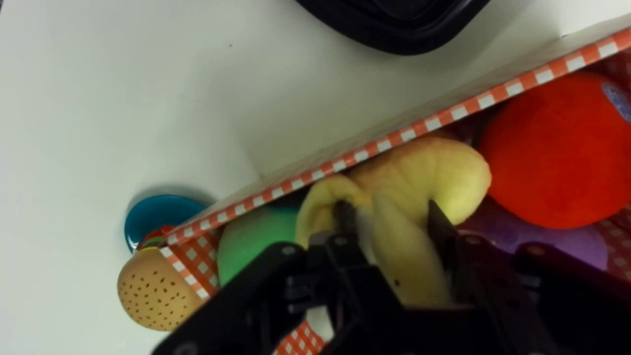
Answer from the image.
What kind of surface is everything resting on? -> A plain white surface
What's the distance to the point located at (408,261) from the camera position in meters? Format: JSON -> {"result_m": 0.134}
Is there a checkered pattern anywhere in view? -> Yes, there is
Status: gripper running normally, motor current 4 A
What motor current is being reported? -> The reported motor current is 4 A.
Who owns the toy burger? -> The photo can't tell me that
